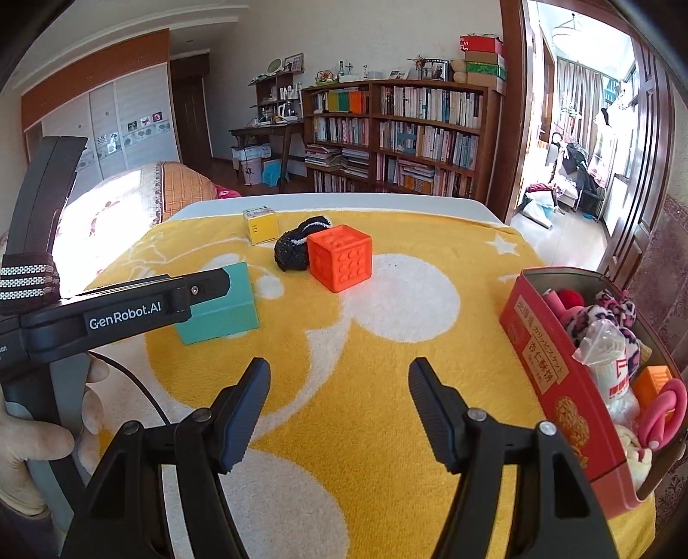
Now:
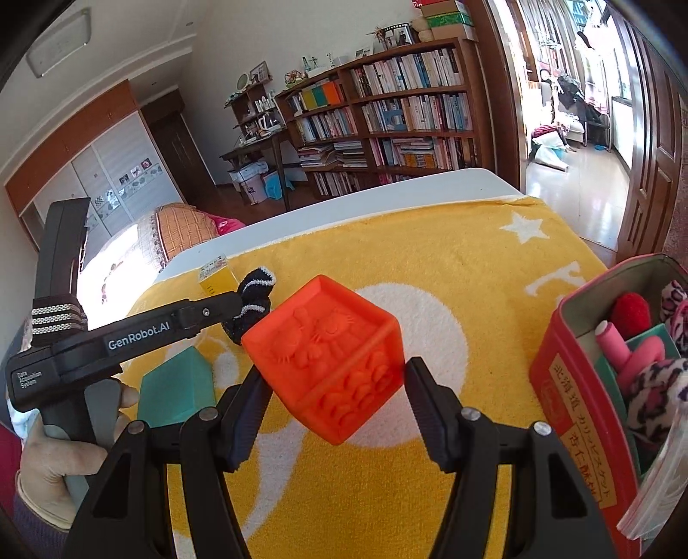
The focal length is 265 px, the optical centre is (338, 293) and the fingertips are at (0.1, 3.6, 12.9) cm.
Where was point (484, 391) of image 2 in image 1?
[471, 322]
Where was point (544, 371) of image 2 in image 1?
[510, 310]
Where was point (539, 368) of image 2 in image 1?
[507, 311]
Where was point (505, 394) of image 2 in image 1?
[484, 327]
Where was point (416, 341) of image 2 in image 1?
[423, 289]
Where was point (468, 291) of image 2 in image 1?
[460, 271]
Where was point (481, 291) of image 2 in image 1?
[469, 273]
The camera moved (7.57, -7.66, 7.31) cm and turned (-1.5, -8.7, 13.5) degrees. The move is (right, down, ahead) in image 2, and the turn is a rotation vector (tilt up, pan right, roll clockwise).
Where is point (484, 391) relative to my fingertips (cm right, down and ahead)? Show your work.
Match in image 1: (471, 322)
Lens distortion: too large to triangulate
Depth ≈ 14.5 cm
Right of the camera ≈ 9.6 cm
Down from the camera ≈ 6.4 cm
Offset = (right, down, depth) - fingertips = (9.6, 6.4, 14.5) - (0.1, 3.6, 12.9) = (9.5, 2.8, 1.6) cm
Is that point where the fingertips would close? no
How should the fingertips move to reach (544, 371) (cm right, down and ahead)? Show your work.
Match in image 1: (510, 310)
Lens distortion: too large to triangulate
Depth ≈ 11.6 cm
Right of the camera ≈ 12.2 cm
Down from the camera ≈ 4.6 cm
Offset = (right, down, depth) - fingertips = (12.2, 4.6, 11.6) - (0.1, 3.6, 12.9) = (12.1, 1.0, -1.3) cm
Is that point where the fingertips would close? no
